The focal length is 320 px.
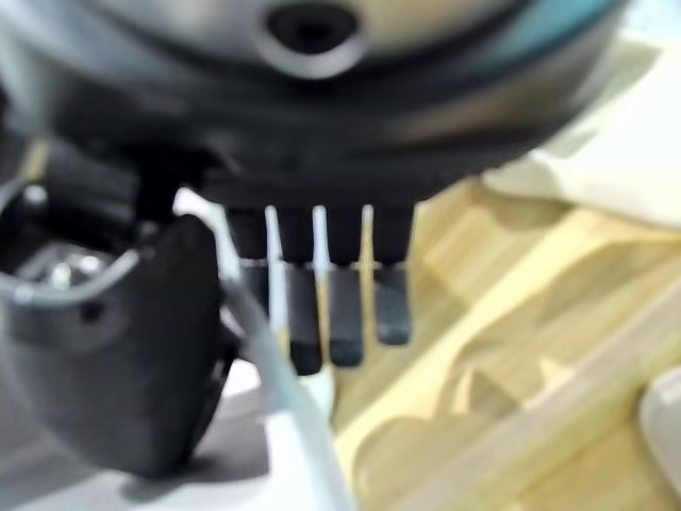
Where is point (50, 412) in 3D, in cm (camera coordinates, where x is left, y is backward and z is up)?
(5.8, -6.3, -2.9)

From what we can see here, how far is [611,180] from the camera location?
0.15m

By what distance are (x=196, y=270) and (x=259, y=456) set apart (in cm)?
4.7

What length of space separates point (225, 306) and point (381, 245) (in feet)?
0.19

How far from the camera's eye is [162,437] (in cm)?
7.2

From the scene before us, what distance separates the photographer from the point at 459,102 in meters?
0.05

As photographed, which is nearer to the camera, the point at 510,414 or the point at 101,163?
the point at 101,163

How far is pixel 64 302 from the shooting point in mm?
49

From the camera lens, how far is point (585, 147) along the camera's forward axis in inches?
6.47

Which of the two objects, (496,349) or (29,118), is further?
(496,349)

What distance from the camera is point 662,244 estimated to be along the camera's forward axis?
153 millimetres

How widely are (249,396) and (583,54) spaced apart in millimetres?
102

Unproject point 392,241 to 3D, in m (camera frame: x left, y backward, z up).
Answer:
(-0.018, -0.113, 0.008)

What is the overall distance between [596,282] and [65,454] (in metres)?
0.22

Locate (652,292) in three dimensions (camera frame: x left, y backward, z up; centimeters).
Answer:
(-14.6, -14.9, -1.3)

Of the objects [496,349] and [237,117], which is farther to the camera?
[496,349]

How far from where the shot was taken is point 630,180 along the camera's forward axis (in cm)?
14.6

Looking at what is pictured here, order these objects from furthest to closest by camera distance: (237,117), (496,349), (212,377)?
(496,349), (212,377), (237,117)

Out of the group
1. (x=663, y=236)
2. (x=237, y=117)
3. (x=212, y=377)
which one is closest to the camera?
(x=237, y=117)

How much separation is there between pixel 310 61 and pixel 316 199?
0.113 feet

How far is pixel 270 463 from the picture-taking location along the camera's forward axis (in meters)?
0.07

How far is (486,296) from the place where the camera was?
205mm

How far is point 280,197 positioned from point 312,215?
37 mm
